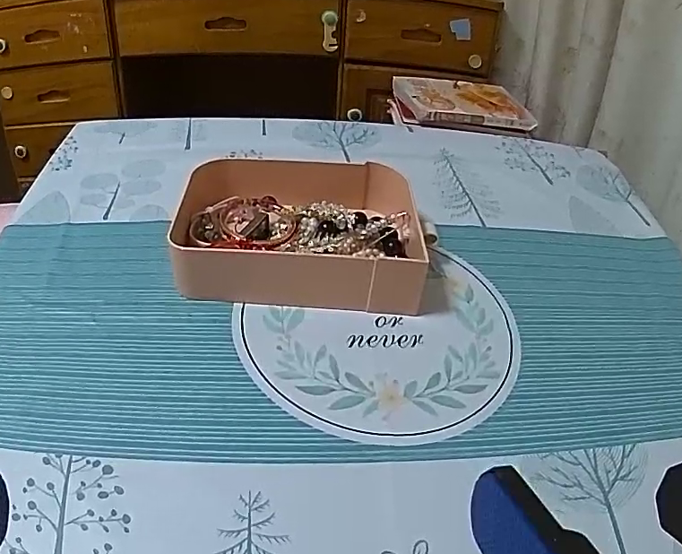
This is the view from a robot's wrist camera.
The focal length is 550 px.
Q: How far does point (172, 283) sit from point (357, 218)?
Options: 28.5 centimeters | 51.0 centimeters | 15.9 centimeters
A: 15.9 centimeters
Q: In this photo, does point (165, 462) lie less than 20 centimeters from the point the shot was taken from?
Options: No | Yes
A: No
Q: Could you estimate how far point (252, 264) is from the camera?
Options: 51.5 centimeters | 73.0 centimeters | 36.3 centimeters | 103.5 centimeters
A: 36.3 centimeters
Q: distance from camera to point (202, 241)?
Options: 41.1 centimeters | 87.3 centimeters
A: 41.1 centimeters
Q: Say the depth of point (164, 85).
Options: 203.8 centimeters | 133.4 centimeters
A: 133.4 centimeters
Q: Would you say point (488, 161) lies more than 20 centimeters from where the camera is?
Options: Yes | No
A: Yes
